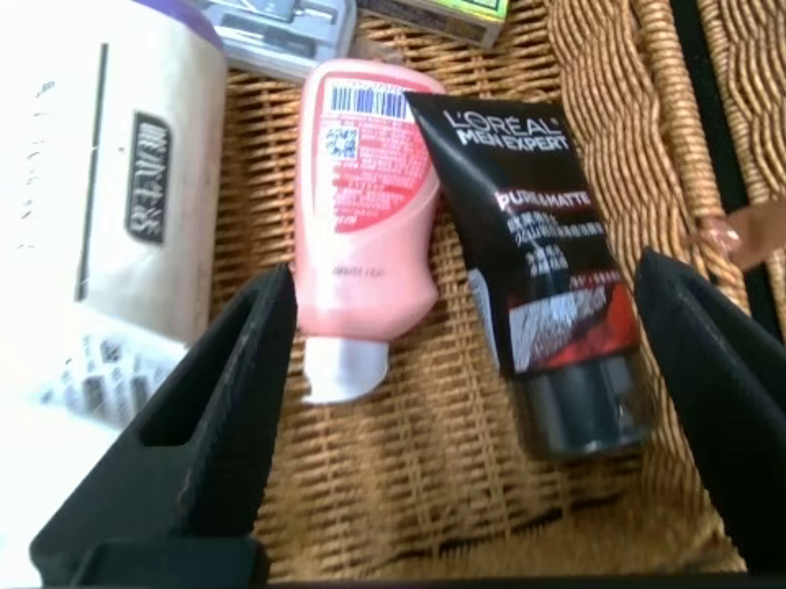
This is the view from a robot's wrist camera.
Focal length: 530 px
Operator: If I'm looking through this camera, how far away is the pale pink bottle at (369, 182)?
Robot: 17.8 cm
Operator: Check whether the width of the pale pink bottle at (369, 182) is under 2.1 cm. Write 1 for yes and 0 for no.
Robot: 0
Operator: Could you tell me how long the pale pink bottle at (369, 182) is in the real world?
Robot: 11.4 cm
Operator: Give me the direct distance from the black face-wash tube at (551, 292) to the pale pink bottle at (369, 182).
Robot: 7.0 cm
